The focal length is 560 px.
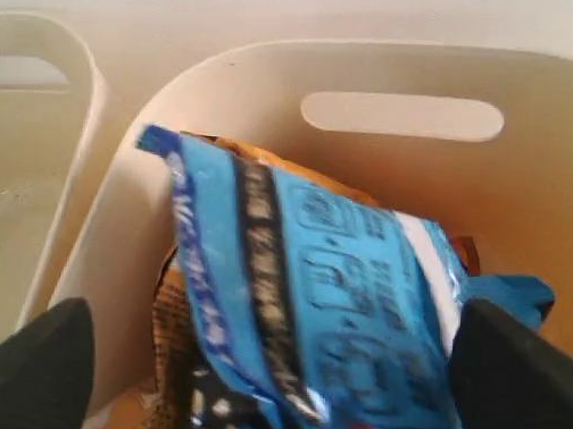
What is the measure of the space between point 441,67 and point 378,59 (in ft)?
0.07

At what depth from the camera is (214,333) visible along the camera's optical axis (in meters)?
0.12

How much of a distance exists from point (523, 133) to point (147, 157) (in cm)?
13.5

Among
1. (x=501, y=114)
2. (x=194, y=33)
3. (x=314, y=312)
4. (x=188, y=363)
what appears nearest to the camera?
(x=314, y=312)

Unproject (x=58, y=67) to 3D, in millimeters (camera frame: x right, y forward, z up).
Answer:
(-104, 252, 67)

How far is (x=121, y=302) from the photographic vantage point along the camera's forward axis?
197 mm

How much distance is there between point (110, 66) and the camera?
1.313 feet

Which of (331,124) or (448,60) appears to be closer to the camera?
(448,60)

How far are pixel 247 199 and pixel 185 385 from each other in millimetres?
77

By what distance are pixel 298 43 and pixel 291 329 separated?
111 mm

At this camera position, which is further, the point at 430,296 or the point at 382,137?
the point at 382,137

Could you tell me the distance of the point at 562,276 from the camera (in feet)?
0.72

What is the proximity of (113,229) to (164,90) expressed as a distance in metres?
0.05

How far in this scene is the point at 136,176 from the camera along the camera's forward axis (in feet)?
0.66

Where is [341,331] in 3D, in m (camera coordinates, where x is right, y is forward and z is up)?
(0.011, 0.116, -0.024)

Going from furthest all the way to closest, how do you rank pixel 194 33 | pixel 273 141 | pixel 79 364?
1. pixel 194 33
2. pixel 273 141
3. pixel 79 364

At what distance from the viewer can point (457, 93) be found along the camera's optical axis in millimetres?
196

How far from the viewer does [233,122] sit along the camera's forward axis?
210mm

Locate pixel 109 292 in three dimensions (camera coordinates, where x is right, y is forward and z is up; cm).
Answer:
(-6.0, 19.3, -2.7)

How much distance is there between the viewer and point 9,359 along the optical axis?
0.294 feet

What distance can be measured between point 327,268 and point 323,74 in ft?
0.32

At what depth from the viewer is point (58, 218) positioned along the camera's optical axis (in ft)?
0.62

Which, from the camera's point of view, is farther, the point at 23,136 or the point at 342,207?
the point at 23,136
